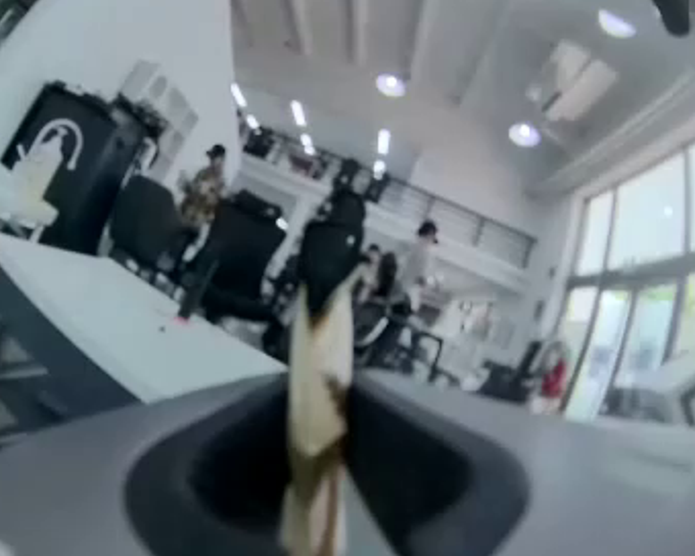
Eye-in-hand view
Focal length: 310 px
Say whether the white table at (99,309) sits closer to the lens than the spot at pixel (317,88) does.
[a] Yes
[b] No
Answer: a
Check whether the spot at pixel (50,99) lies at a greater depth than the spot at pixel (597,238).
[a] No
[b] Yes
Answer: a
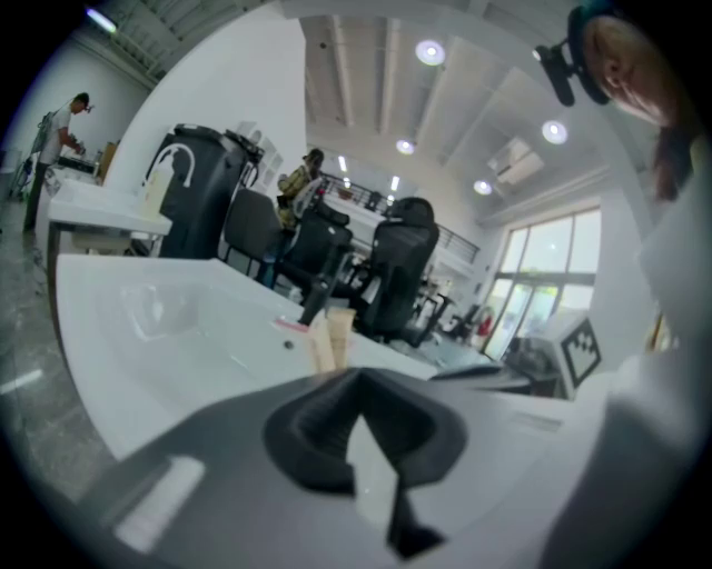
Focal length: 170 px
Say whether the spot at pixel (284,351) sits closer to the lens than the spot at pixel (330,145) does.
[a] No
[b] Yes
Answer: b
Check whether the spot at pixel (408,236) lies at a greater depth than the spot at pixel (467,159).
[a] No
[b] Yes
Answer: a
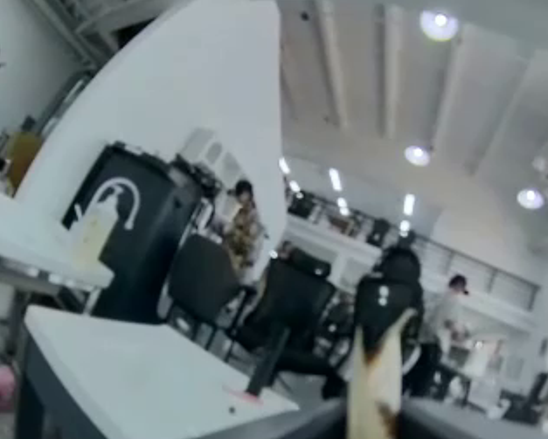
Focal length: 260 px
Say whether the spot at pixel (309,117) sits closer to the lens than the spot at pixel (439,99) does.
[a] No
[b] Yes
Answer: a
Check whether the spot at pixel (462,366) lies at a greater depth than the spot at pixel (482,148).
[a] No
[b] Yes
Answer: a
